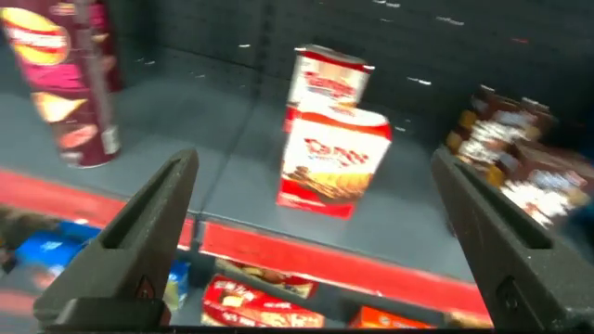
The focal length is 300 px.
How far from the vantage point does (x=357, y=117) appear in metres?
0.314

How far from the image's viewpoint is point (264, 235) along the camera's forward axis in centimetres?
34.8

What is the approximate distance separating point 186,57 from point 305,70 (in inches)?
8.93

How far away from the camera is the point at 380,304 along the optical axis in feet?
2.351

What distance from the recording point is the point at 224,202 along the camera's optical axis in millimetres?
367

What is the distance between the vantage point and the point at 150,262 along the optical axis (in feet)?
0.262

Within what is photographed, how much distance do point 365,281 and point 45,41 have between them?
400 millimetres

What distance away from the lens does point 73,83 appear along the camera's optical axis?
289 millimetres

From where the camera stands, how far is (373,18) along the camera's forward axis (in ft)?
1.439

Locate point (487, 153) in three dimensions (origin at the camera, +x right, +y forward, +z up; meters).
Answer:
(0.303, 0.474, 0.020)

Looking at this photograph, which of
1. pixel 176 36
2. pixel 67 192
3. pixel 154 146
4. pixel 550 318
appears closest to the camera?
pixel 550 318

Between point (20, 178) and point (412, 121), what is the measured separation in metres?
0.558

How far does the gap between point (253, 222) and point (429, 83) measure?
14.14 inches

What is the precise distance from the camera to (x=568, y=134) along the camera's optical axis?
1.688ft

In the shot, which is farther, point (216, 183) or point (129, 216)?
point (216, 183)

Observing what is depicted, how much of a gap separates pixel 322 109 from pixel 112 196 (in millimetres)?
254

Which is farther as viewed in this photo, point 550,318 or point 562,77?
point 562,77

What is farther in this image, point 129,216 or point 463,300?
point 463,300

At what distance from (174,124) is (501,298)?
45.1cm

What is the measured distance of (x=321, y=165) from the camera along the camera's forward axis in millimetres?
332

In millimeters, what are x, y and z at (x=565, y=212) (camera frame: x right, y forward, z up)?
(304, 337, -52)

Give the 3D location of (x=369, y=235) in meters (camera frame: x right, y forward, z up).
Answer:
(0.093, 0.379, -0.086)

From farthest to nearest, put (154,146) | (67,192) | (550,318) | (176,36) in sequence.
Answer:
(176,36) → (154,146) → (67,192) → (550,318)
